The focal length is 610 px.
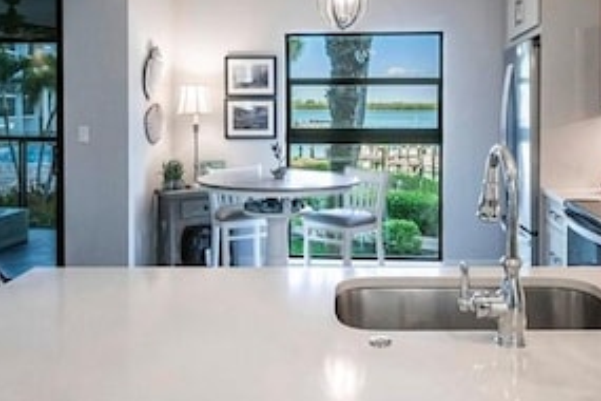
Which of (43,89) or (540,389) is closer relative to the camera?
(540,389)

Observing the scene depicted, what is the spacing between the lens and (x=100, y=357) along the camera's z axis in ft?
3.73

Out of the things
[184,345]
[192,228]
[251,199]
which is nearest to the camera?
[184,345]

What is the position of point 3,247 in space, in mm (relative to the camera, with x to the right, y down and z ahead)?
(-2201, 320, 4871)

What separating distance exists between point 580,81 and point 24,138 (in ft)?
12.7

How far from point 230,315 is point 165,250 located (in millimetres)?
3577

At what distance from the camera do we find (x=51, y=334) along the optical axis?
1.26m

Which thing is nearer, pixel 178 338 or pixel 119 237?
pixel 178 338

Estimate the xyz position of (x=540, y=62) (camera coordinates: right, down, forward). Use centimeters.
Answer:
(138, -79, 331)

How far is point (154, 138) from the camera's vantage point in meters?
4.87

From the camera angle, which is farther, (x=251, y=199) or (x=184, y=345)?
(x=251, y=199)

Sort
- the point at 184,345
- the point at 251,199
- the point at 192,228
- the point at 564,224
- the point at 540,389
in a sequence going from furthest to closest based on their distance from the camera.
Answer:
1. the point at 192,228
2. the point at 251,199
3. the point at 564,224
4. the point at 184,345
5. the point at 540,389

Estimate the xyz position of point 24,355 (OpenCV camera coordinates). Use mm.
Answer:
(-476, 261, 1157)

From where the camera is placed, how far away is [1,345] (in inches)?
47.7

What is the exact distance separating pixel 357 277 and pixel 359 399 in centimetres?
67

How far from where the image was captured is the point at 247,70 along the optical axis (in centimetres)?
512

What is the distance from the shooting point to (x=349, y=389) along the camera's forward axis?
38.3 inches

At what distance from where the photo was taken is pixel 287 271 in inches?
66.4

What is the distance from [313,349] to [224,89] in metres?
4.27

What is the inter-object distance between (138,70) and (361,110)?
1.82m

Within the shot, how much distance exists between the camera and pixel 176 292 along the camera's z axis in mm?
1531

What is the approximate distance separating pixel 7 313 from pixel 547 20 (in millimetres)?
3045

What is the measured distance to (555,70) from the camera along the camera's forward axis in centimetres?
329
